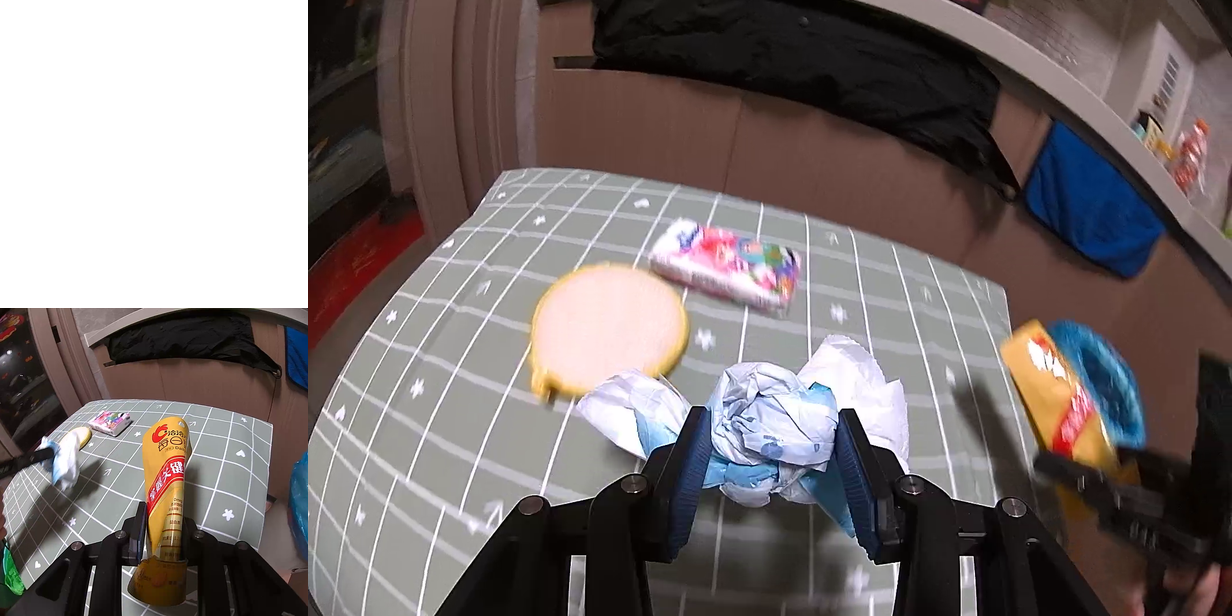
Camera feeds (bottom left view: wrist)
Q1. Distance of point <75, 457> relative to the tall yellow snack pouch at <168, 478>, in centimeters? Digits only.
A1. 14.3

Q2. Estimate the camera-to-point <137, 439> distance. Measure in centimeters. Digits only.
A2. 27.0

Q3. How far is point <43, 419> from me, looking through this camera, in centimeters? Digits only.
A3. 95.6

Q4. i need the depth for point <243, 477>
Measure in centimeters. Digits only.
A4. 17.0

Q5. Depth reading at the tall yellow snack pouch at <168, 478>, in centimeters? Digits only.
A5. 9.0

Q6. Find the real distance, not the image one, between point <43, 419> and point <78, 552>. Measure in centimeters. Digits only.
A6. 135.1

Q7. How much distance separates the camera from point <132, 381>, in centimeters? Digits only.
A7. 66.9

